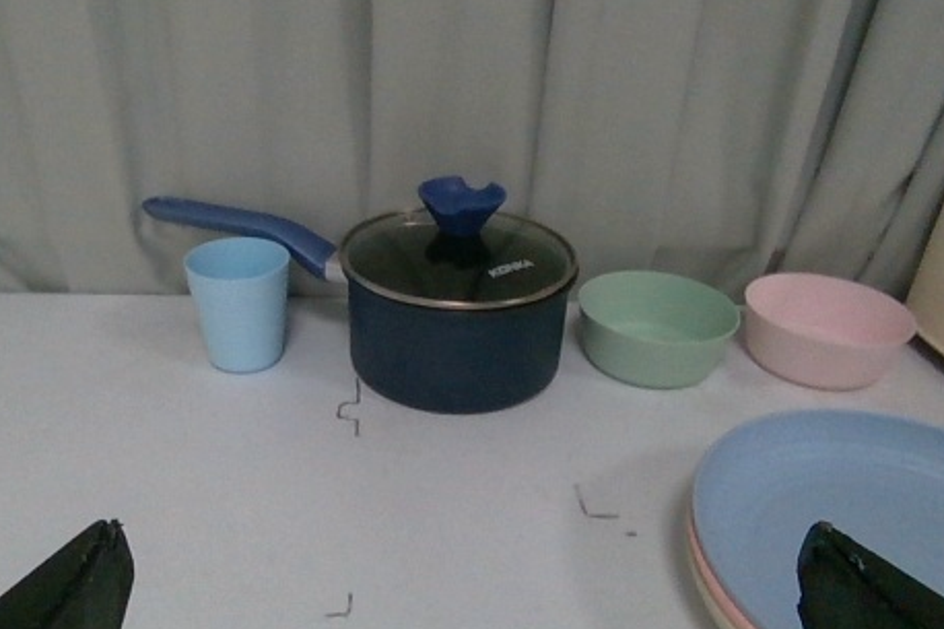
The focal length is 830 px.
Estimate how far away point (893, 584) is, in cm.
8.6
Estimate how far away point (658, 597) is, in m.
0.43
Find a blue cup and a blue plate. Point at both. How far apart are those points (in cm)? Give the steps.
Blue cup: at (238, 273), depth ~ 63.1 cm
Blue plate: at (930, 498), depth ~ 47.3 cm
Gap in the image plane ~ 45.1 cm
Depth gap = 63.1 - 47.3 = 15.8 cm
Straight-line distance = sqrt(gap in the image plane**2 + depth gap**2) = sqrt(45.1**2 + 15.8**2) = 47.8 cm
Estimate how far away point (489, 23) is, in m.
0.57
